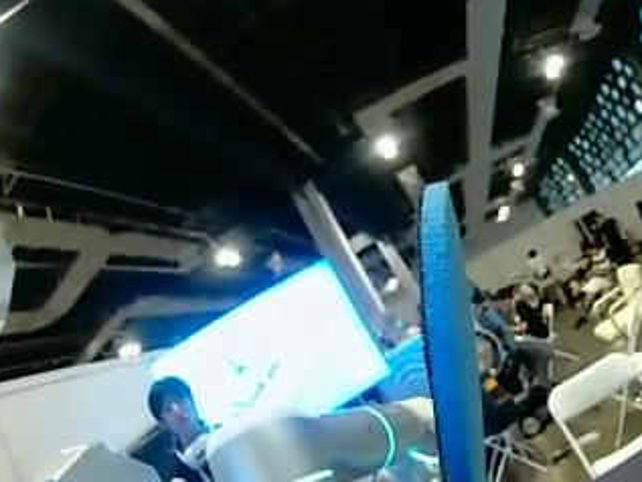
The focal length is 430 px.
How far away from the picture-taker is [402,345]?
3.33m

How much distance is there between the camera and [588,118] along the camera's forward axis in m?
6.65

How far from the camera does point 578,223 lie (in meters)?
6.21

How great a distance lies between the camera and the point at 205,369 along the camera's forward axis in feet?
6.33

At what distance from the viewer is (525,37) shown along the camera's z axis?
5.31m

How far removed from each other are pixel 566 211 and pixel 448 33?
3620 millimetres

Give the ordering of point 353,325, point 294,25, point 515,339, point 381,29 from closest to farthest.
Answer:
point 353,325 → point 515,339 → point 294,25 → point 381,29

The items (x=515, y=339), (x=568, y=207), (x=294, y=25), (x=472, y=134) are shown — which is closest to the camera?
(x=515, y=339)

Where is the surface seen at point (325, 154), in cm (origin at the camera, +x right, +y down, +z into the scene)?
(0.2, -127.0, 631.3)

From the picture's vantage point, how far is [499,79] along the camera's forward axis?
592.8 centimetres

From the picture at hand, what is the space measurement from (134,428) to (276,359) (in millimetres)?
2026

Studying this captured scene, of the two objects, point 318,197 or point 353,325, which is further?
point 318,197

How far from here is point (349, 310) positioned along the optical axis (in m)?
1.98

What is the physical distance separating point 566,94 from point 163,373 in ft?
24.95

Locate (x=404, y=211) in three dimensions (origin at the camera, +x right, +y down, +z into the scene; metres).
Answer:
(1.404, -0.509, 7.287)

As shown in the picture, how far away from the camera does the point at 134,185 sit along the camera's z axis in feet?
16.67

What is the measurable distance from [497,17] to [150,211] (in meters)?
5.17

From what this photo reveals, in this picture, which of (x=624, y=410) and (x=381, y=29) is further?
(x=381, y=29)

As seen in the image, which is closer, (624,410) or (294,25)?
(624,410)

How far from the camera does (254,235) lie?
6.84m

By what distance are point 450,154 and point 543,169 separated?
5.555 feet

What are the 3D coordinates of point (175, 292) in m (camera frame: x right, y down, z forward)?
(-2.262, 0.637, 6.261)

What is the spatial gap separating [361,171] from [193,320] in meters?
3.46
